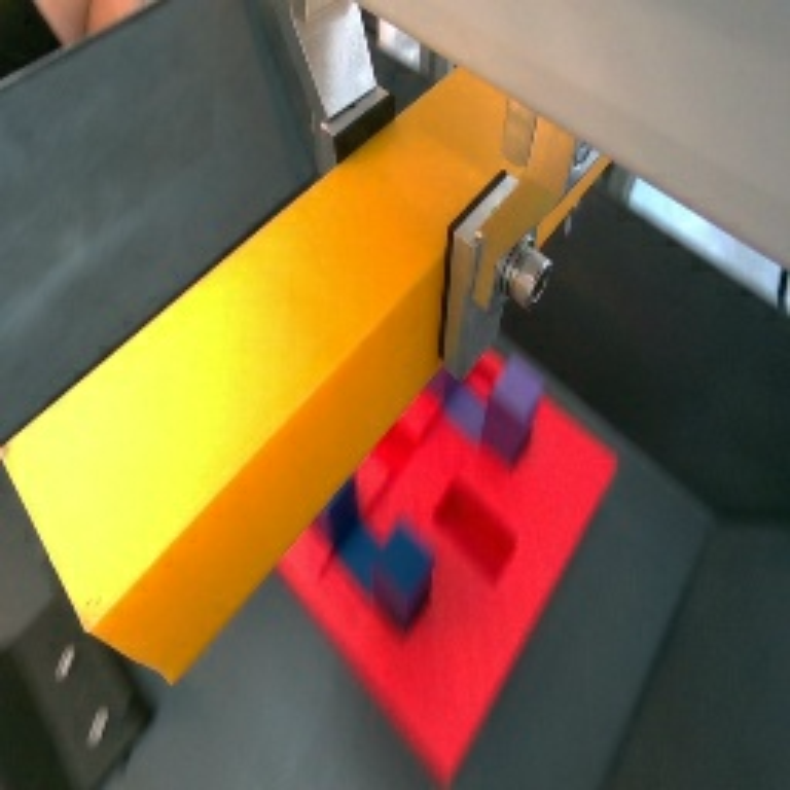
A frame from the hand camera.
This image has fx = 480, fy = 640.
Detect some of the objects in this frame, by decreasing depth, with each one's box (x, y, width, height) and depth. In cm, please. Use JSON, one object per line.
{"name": "red board", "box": [281, 392, 336, 392], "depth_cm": 38.8}
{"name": "purple block", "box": [481, 358, 62, 108], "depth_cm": 36.7}
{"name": "blue block", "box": [318, 478, 43, 71], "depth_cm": 34.8}
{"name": "blue block", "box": [373, 522, 62, 108], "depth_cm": 30.4}

